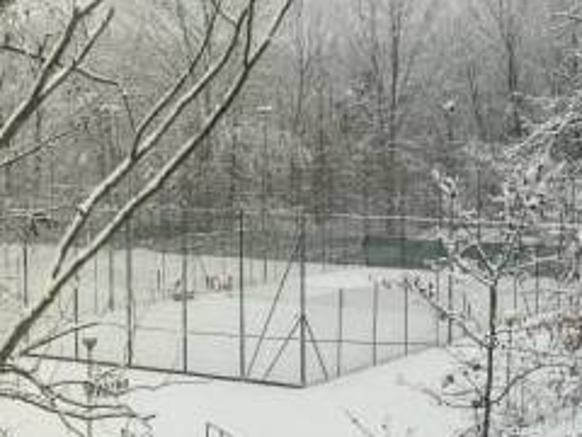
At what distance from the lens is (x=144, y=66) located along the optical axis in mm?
52248

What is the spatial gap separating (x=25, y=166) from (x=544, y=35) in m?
31.9

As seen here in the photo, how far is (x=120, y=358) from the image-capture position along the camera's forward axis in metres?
28.9

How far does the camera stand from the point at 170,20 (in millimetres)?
51803

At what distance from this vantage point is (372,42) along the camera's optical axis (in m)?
63.6

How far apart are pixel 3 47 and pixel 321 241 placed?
4150 cm

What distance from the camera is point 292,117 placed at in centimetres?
6329

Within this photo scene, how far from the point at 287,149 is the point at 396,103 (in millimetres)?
7720

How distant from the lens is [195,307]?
37.6 meters

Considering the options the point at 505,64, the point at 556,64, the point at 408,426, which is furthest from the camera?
the point at 505,64

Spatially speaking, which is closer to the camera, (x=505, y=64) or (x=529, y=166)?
(x=529, y=166)

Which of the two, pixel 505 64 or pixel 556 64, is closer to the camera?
pixel 556 64

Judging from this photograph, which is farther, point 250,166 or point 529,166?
point 250,166

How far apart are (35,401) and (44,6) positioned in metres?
3.46

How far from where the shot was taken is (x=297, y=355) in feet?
99.0

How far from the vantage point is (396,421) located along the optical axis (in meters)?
22.9

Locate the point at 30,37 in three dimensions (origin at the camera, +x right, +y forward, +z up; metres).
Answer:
(-2.34, 9.90, 1.62)

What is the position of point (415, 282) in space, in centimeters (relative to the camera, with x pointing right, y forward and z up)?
(138, 1240, -71)

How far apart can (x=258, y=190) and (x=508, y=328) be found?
152 ft

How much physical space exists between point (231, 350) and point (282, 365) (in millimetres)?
2168

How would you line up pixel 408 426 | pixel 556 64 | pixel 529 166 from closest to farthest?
pixel 529 166 < pixel 408 426 < pixel 556 64

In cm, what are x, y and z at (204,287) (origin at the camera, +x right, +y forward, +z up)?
(-323, 4150, -259)

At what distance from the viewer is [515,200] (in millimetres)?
10530
